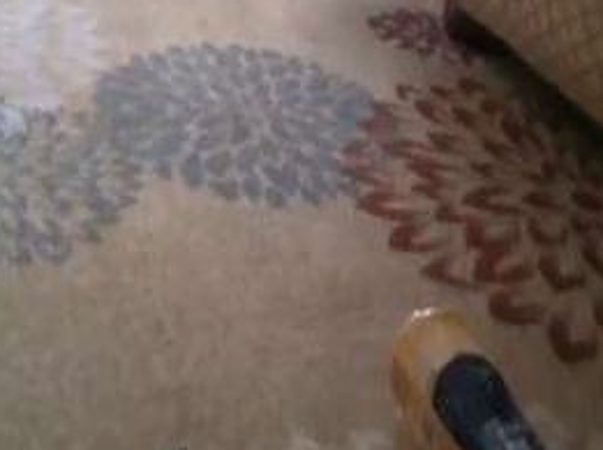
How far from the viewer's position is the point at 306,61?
102.9cm

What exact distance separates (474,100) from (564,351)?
17.62 inches

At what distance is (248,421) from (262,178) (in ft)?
0.947

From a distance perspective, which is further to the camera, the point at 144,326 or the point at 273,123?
the point at 273,123

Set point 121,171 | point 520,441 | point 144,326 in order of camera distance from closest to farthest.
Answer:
1. point 520,441
2. point 144,326
3. point 121,171

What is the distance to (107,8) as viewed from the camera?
1080 millimetres

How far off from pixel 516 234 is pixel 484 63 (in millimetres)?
425

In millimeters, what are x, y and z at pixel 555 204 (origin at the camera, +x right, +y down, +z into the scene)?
(278, -17, 812)

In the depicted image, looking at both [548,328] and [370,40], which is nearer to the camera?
[548,328]

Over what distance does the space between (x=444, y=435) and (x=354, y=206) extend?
304mm

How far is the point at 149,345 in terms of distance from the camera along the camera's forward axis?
0.544 meters

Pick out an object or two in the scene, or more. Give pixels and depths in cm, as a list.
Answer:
- small bottle (472, 430): 44.8 cm

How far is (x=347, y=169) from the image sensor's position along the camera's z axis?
797mm

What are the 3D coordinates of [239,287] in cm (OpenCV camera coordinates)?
(-5.0, 3.8, 61.2)

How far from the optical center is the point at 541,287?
67.8cm

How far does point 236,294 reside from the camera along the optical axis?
0.604 m

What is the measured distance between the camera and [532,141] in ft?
3.056

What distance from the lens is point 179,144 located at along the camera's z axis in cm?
79.2
